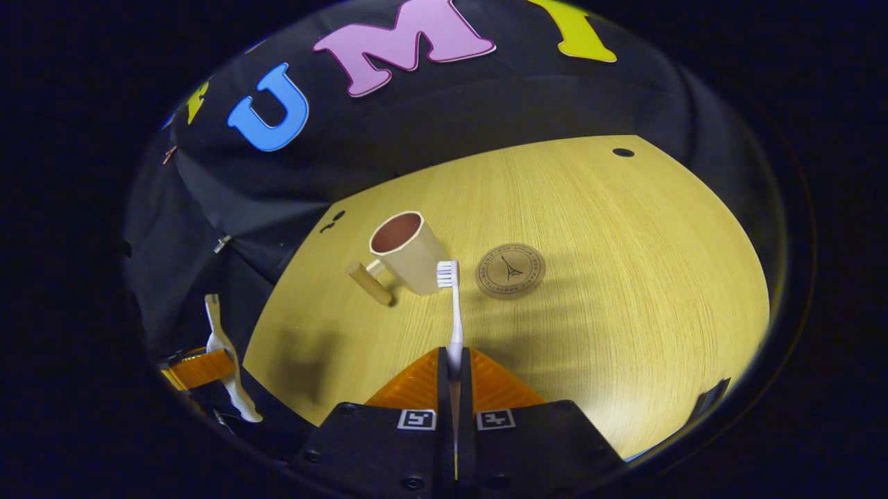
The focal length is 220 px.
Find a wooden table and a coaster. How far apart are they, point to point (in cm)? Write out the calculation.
Wooden table: pixel (624, 277), depth ≈ 20.1 cm
Coaster: pixel (510, 270), depth ≈ 28.8 cm
Offset across the image ≈ 12.6 cm
Depth offset = 28.8 - 20.1 = 8.7 cm
Distance = √(offset across the image² + depth offset²) = √(12.6² + 8.7²) = 15.3 cm
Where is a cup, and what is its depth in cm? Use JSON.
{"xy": [406, 253], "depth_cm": 26.1}
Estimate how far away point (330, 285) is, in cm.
45.2
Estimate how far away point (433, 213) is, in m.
0.474
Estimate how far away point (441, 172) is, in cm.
61.1
